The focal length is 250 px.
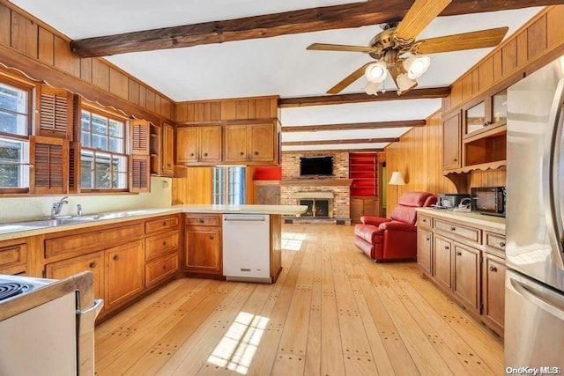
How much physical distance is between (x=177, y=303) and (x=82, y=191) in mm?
1507

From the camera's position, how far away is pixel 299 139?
260 inches

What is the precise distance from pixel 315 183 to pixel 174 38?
21.4ft

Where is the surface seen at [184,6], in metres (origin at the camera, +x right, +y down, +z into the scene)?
(-0.70, -1.30, 1.80)

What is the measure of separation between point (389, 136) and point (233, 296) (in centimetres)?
549

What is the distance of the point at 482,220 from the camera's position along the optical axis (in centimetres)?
203

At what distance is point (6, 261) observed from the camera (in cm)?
150

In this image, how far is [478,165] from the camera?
261 centimetres

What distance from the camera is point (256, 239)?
10.0 ft

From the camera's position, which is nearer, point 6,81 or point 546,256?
point 546,256

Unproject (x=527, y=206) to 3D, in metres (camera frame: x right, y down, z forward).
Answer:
(1.11, 0.08, 1.14)

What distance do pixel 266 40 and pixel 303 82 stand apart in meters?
0.94

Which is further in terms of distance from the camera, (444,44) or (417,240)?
(417,240)

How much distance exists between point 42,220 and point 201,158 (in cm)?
196

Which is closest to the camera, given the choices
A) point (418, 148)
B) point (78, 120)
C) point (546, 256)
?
point (546, 256)

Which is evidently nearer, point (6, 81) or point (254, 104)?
point (6, 81)

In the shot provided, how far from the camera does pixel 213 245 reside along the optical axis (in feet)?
10.5

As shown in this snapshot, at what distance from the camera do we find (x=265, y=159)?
11.7 feet

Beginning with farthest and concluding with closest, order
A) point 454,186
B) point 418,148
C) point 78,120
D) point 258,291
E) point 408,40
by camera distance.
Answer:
1. point 418,148
2. point 454,186
3. point 258,291
4. point 78,120
5. point 408,40

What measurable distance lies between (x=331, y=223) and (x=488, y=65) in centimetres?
601

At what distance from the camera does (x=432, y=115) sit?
443 centimetres

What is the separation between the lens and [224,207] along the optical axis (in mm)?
3494

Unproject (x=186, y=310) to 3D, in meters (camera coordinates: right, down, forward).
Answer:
(-0.91, 1.16, 2.39)
